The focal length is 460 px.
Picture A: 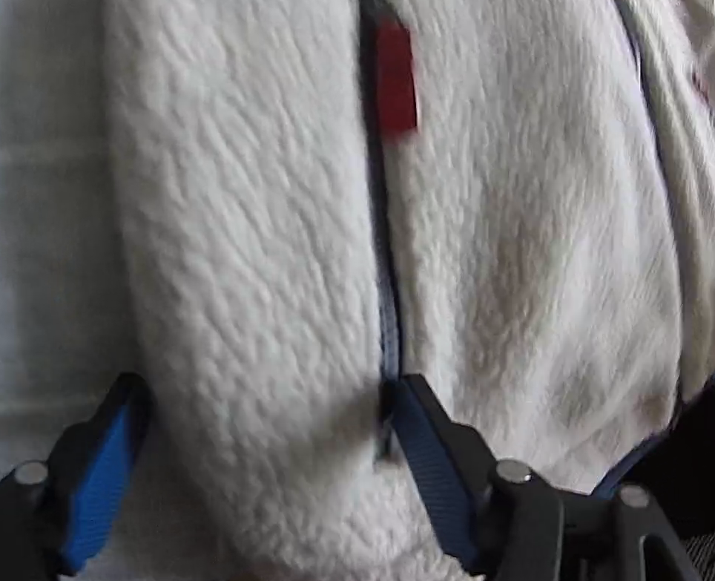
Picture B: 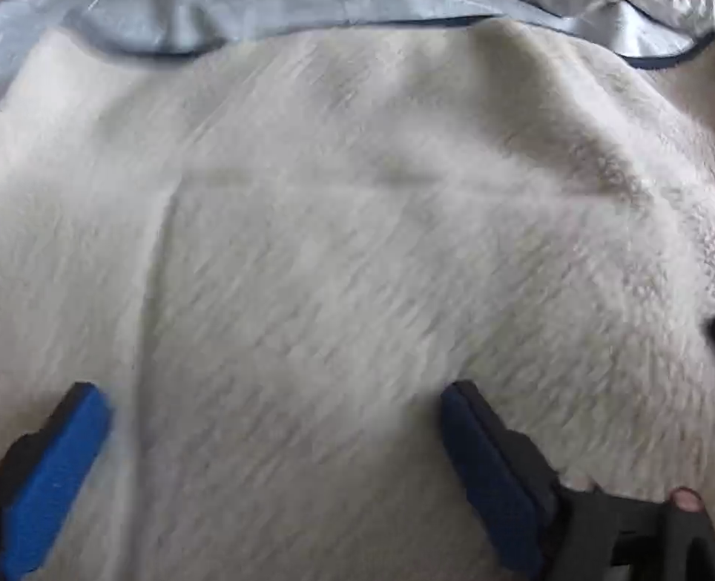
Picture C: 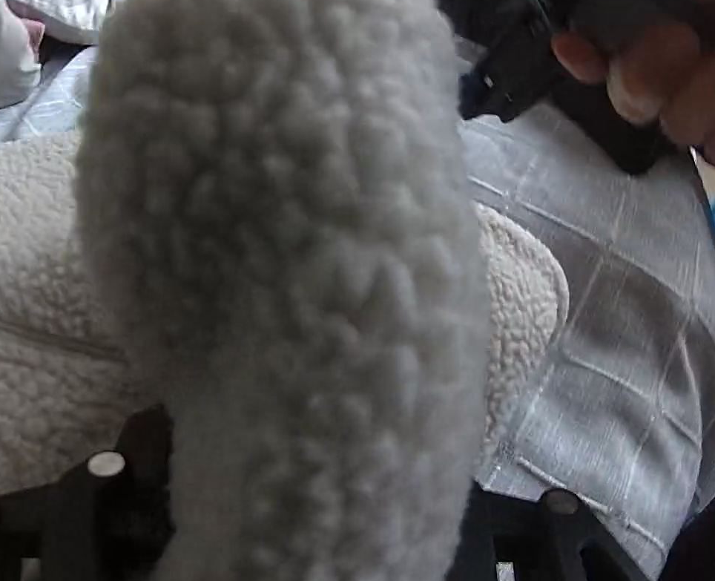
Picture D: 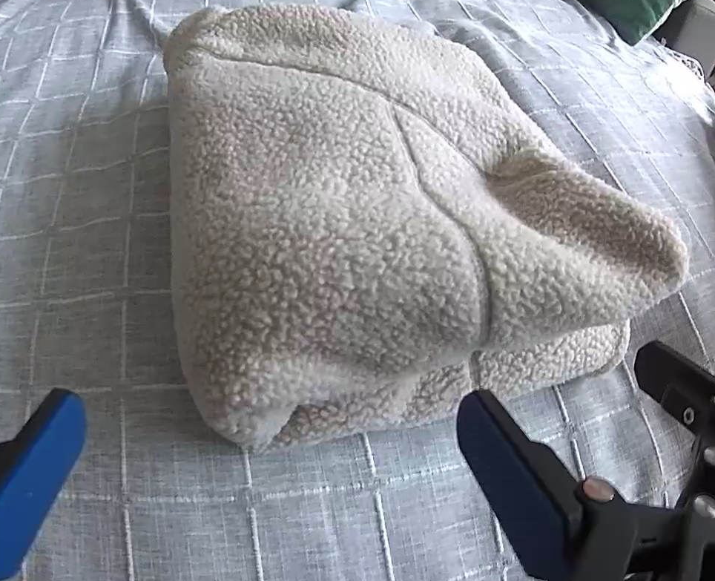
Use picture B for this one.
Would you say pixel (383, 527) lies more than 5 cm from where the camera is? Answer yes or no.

Yes

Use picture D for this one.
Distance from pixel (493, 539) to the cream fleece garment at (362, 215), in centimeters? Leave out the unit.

20.4

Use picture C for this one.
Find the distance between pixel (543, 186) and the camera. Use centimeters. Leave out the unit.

32.3

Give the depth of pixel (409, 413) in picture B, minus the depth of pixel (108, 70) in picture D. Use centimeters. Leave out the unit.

-27.9

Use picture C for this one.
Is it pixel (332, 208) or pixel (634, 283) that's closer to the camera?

pixel (332, 208)

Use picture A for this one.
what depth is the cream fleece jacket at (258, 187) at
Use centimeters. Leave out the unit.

10.4

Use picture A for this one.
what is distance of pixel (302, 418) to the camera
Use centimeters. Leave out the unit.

11.4

